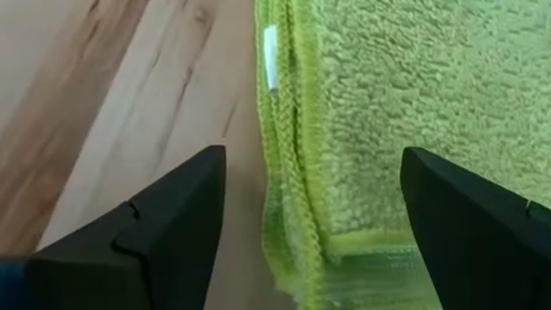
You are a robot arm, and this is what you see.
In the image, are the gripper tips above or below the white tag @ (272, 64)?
In the image, the gripper tips are below the white tag @ (272, 64).
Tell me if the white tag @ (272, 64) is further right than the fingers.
nope
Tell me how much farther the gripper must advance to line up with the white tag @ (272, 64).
It's 2.0 cm.
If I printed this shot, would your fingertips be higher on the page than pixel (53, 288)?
Yep.
